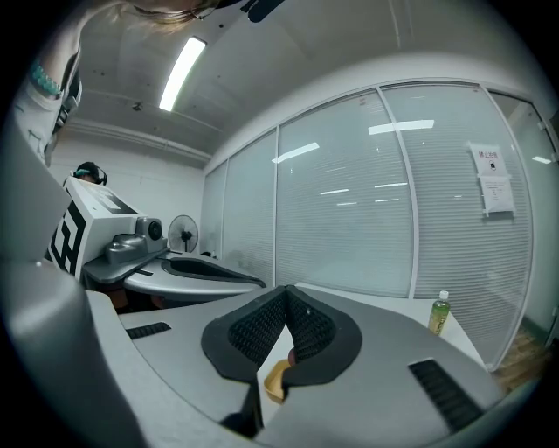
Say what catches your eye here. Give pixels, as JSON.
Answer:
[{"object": "tray", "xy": [275, 378]}, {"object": "bottle", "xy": [438, 313]}]

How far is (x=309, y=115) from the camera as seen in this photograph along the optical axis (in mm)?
1102

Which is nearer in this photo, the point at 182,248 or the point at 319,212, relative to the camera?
the point at 319,212

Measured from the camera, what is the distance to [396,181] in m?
0.667

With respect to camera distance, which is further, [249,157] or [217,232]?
[217,232]

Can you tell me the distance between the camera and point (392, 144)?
67.4cm

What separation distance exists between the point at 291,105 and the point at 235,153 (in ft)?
3.573

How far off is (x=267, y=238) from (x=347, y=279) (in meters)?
0.789

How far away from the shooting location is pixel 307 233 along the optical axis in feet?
3.391

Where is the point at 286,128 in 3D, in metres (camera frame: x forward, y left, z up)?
(1.266, -0.041, 1.025)

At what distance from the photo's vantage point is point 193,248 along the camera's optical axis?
7.638 feet

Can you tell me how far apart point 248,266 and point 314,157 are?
1308 mm

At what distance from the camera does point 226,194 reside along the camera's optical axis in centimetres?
188.3

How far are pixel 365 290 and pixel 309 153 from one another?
115.0cm

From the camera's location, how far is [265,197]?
1.347 m

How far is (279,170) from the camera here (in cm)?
126.5

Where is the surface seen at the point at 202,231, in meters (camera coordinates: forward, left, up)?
(2.429, 1.642, -0.192)

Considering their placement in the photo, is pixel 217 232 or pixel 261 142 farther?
pixel 217 232
